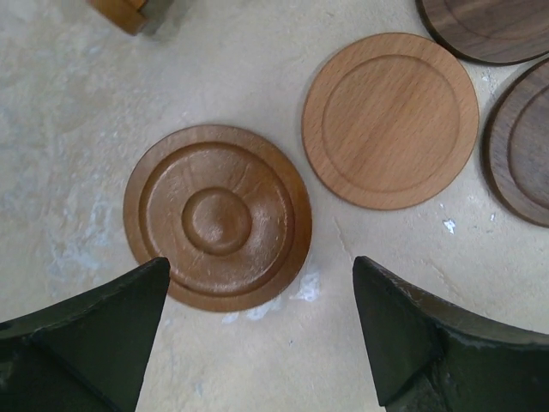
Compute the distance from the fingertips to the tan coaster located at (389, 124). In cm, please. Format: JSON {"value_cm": 9.8}
